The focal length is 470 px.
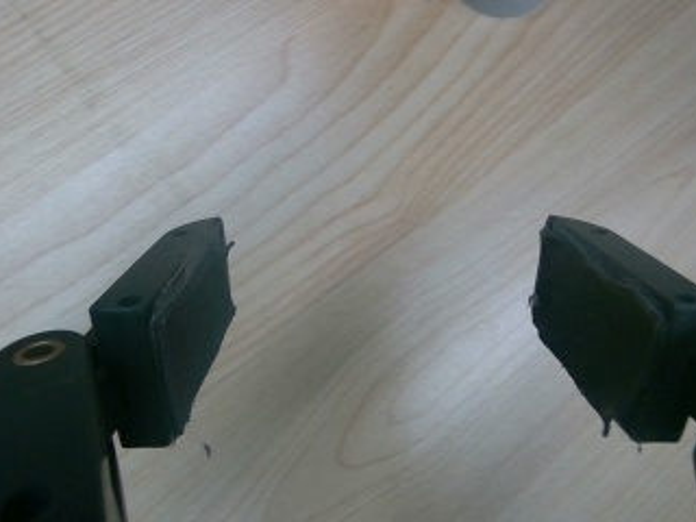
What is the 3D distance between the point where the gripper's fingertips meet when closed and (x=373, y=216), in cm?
6.1

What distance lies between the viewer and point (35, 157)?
159 mm

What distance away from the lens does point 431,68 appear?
0.180 meters

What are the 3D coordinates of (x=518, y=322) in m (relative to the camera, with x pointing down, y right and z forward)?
(0.022, 0.061, 0.166)

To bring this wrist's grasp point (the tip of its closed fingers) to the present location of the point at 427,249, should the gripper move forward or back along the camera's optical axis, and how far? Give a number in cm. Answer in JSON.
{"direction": "forward", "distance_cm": 6.0}

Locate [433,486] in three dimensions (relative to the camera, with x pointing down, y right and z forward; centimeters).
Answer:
(7.4, 2.8, 15.4)

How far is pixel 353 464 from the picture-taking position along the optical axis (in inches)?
6.01

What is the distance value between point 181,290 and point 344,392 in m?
0.089

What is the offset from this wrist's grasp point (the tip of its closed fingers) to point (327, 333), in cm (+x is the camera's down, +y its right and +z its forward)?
(2.9, -1.3, 5.2)

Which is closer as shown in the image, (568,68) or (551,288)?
(551,288)

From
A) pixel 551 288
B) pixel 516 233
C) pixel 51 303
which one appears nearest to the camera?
pixel 551 288

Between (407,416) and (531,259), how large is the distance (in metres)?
0.072

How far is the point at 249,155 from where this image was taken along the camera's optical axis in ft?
0.548

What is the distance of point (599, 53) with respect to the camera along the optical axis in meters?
0.189

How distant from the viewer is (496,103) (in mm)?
181

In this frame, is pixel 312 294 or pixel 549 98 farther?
pixel 549 98

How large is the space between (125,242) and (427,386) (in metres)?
0.112

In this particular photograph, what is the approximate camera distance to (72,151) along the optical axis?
0.161 metres

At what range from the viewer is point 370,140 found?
173 mm

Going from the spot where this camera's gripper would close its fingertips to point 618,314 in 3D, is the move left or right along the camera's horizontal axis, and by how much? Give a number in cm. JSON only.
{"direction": "right", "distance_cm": 4.1}

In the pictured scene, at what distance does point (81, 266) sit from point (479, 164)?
14.3cm

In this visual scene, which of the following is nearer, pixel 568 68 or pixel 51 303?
pixel 51 303

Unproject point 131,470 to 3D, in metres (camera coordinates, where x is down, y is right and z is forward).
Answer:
(0.065, -0.067, 0.146)

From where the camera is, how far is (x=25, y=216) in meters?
0.156

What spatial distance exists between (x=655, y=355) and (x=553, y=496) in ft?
0.357

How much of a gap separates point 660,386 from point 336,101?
13.8 centimetres

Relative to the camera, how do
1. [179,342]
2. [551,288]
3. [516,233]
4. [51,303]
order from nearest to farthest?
[179,342] → [551,288] → [51,303] → [516,233]
